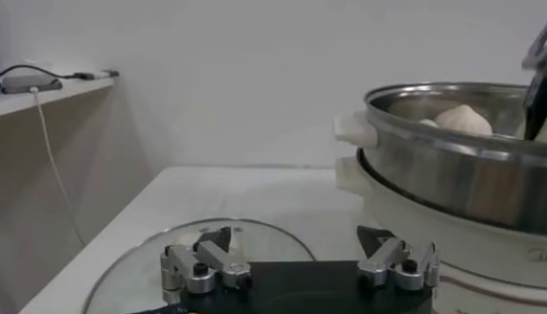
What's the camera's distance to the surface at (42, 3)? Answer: 65.0 cm.
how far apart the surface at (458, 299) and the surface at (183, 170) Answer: 58.3 cm.
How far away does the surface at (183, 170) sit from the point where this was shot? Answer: 72.0 cm.
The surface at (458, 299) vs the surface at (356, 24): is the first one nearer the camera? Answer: Yes.
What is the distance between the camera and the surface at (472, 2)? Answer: 56.0 cm.
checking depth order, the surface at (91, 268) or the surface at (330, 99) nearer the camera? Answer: The surface at (91, 268).
